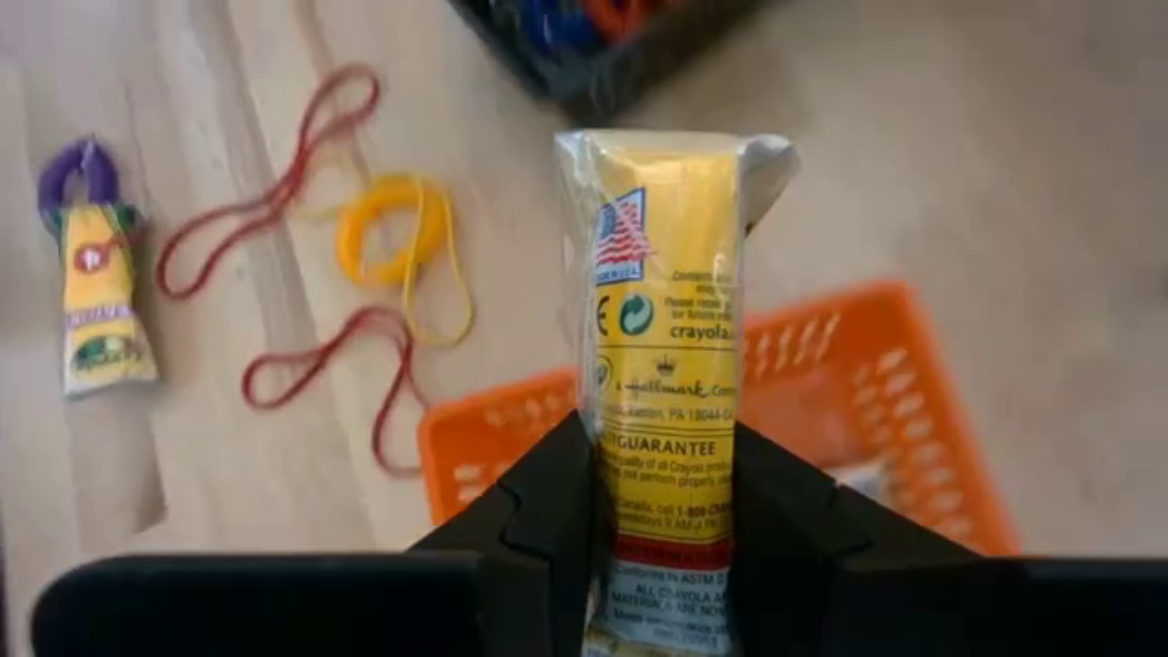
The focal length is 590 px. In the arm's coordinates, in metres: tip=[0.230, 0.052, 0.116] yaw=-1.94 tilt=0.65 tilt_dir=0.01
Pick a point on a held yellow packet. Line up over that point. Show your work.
Held yellow packet: at (667, 347)
Where the gripper would land: (643, 432)
Error right in the image: about 0.009 m
Error up in the image: about 0.009 m
Image right, in the arm's axes = (cos(yaw), sin(yaw)) = (cos(-1.94), sin(-1.94)) = (-0.361, -0.933)
Image up, in the arm's axes = (-sin(yaw), cos(yaw)) = (0.933, -0.361)
Move = error right * image right + error up * image up = 0.009 * (-0.361, -0.933) + 0.009 * (0.933, -0.361) = (0.005, -0.012) m
Target = tip + move = (0.230, 0.052) + (0.005, -0.012) = (0.235, 0.040) m
Distance to move = sqrt(0.005^2 + (-0.012)^2) = 0.013 m
Lined up already (within 0.02 m)? 0.013 < 0.02, so yes
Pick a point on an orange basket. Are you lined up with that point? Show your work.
Orange basket: at (895, 391)
Where the gripper would land: (643, 432)
Error right in the image: about 0.063 m
Error up in the image: about 0.018 m
Image right, in the arm's axes = (cos(yaw), sin(yaw)) = (cos(-1.94), sin(-1.94)) = (-0.361, -0.933)
Image up, in the arm's axes = (-sin(yaw), cos(yaw)) = (0.933, -0.361)
Move = error right * image right + error up * image up = 0.063 * (-0.361, -0.933) + 0.018 * (0.933, -0.361) = (-0.006, -0.065) m
Target = tip + move = (0.230, 0.052) + (-0.006, -0.065) = (0.224, -0.013) m
Distance to move = sqrt((-0.006)^2 + (-0.065)^2) = 0.065 m
Lined up (within 0.02 m)? 0.065 >= 0.02, so no
